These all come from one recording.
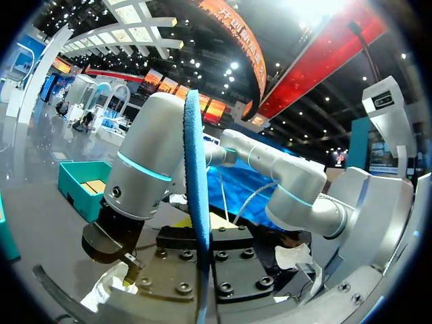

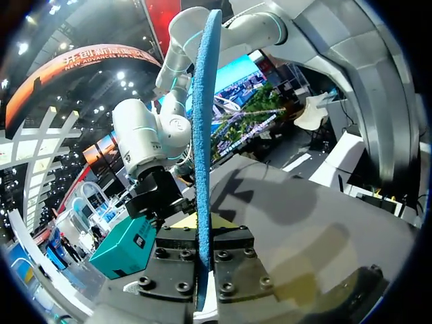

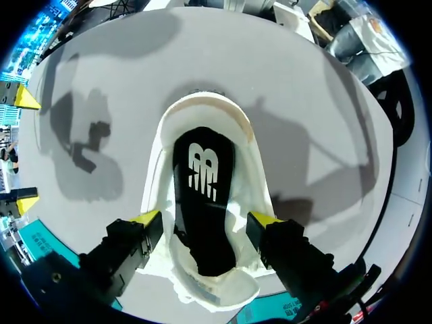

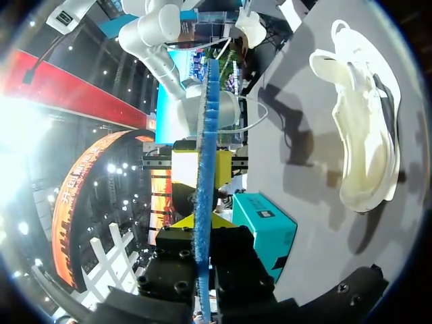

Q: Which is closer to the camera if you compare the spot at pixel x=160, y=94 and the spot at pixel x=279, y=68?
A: The spot at pixel x=279, y=68
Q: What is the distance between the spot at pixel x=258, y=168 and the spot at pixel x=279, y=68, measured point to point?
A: 51.9 cm
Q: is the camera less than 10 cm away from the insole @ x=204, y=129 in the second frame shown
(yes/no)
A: Yes
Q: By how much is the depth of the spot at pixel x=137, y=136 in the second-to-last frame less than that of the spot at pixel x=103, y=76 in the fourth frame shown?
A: 329.2 cm
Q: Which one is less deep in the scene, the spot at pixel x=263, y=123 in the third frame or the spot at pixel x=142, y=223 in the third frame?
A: The spot at pixel x=142, y=223 in the third frame
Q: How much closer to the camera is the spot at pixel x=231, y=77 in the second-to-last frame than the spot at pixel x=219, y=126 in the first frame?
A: 662.1 cm
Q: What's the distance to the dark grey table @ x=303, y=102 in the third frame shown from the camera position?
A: 17.6 cm
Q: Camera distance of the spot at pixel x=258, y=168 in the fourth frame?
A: 75.3 cm
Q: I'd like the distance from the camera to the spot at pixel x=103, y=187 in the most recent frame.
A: 423.6 cm
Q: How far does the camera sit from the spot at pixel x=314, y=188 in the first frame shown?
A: 27.0 cm
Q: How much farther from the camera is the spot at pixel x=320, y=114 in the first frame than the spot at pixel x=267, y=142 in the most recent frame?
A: 415.3 cm
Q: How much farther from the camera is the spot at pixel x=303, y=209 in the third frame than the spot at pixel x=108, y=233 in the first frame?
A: 3.3 cm
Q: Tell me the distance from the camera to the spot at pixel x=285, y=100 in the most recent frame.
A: 43.1 cm
